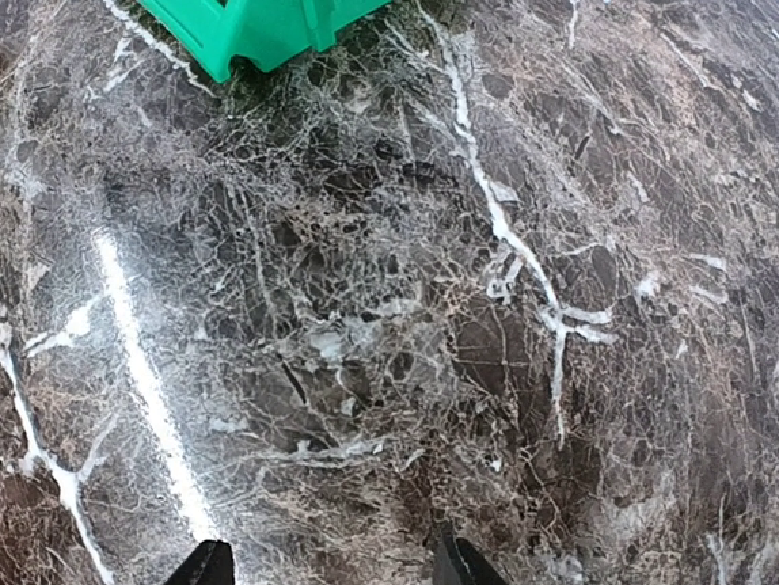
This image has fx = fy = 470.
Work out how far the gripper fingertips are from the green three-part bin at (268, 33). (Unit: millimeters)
201 mm
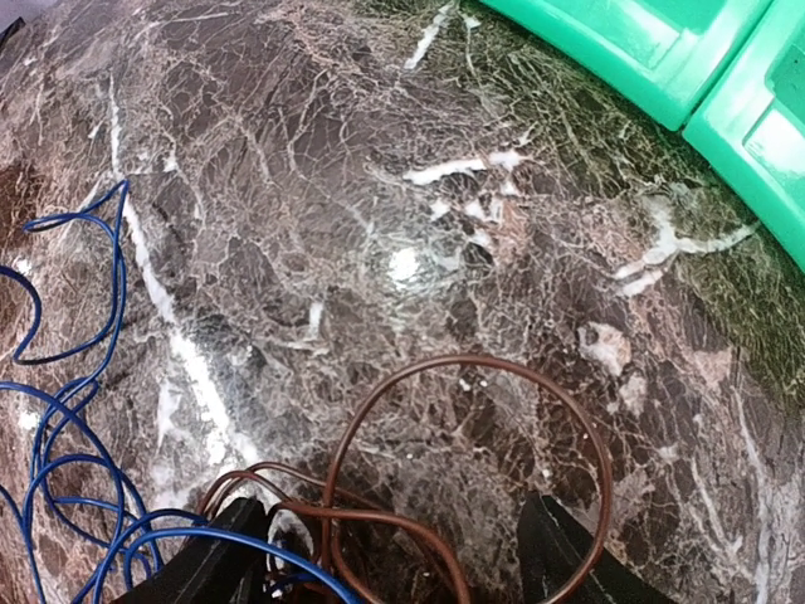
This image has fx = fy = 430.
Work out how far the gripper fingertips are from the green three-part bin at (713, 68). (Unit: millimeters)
144 mm
